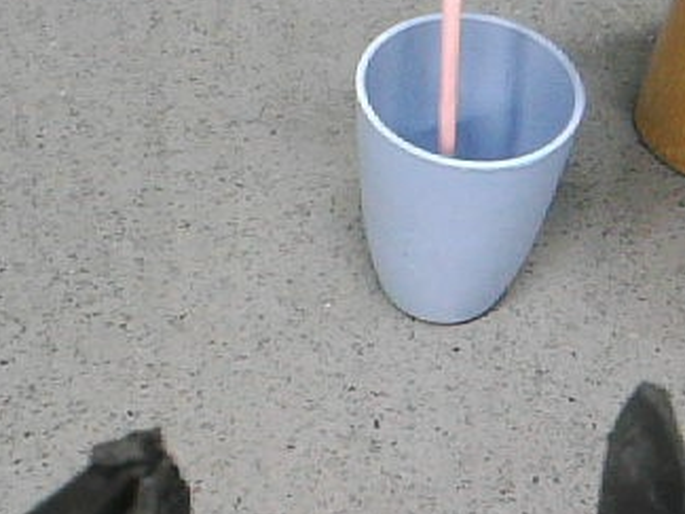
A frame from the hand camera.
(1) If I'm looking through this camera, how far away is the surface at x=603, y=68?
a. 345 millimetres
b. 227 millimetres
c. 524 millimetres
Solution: c. 524 millimetres
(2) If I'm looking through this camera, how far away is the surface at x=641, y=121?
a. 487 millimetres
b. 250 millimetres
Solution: a. 487 millimetres
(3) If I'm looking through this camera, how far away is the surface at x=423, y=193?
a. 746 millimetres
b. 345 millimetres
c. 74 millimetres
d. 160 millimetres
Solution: b. 345 millimetres
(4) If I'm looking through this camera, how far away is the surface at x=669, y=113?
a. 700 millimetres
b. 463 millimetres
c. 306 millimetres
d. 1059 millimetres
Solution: b. 463 millimetres
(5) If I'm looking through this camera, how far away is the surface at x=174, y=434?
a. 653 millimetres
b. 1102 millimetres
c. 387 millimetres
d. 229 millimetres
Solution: c. 387 millimetres
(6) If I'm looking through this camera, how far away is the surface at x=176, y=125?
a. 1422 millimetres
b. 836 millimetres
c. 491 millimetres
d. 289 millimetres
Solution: c. 491 millimetres
